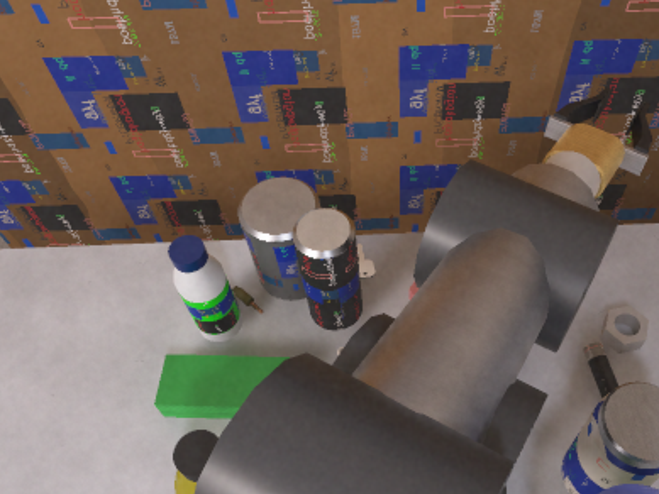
how much farther is the can seen at 329,268 compared to the spot at 644,483
1: 580 mm 2: 111 mm 3: 192 mm 4: 334 mm
Answer: 2: 111 mm
how much farther is the spot at 258,158 compared to the spot at 177,273
1: 523 mm 2: 261 mm 3: 184 mm 4: 370 mm
Answer: 1: 523 mm
how much farther is the nut seen at 629,320 compared to the spot at 507,227
1: 176 mm 2: 42 mm 3: 109 mm 4: 68 mm
Answer: 1: 176 mm
how much farther is the spot at 476,119 compared to the block seen at 209,384
1: 768 mm 2: 422 mm 3: 1401 mm 4: 231 mm
Answer: 2: 422 mm
How much distance lies between the spot at 476,119 and the block seen at 209,384, point to point?
1: 625 mm 2: 1252 mm
Answer: 1: 625 mm
How far does the camera sit from the spot at 183,246?
1: 585 mm 2: 340 mm
Answer: 1: 585 mm
